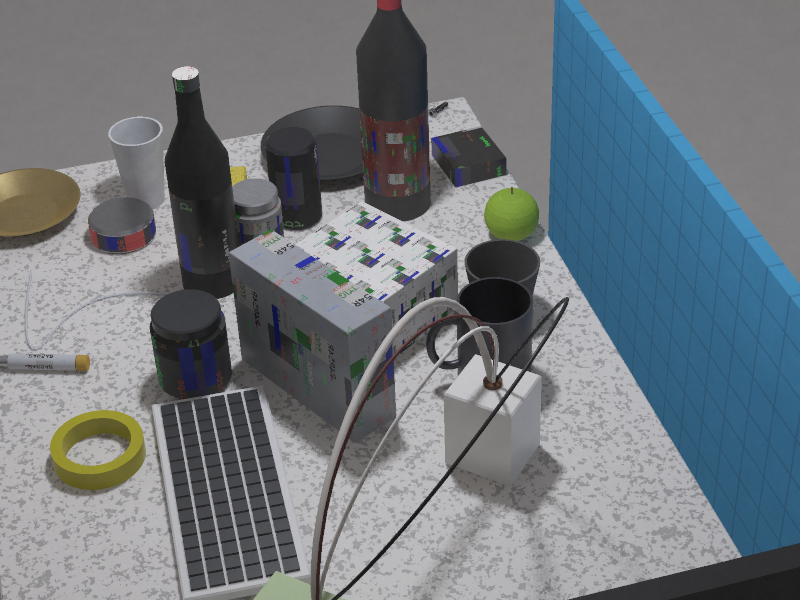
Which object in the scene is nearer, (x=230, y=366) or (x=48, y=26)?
(x=230, y=366)

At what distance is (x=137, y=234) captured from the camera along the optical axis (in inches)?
82.58

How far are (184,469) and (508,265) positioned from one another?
1.578 feet

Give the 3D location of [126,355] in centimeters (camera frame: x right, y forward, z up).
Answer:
(-32.6, 195.1, -6.6)

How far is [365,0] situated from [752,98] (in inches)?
41.99

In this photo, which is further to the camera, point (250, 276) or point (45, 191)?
point (45, 191)

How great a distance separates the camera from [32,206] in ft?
7.20

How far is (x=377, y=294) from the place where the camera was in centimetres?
187.3

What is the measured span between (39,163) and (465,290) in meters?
2.11

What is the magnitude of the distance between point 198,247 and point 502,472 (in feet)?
1.60

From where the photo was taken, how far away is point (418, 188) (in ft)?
6.97

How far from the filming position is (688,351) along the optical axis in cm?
209.7

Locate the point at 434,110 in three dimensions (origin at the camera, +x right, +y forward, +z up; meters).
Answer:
(0.049, 2.335, 0.270)

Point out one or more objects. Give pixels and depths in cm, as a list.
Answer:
- marker (45, 362): 192.2 cm
- bottle (200, 193): 193.0 cm

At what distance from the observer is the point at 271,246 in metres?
1.84

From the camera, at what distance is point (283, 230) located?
2.07m

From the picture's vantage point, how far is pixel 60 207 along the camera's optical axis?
86.04 inches

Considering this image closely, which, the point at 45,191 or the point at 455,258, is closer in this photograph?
the point at 455,258
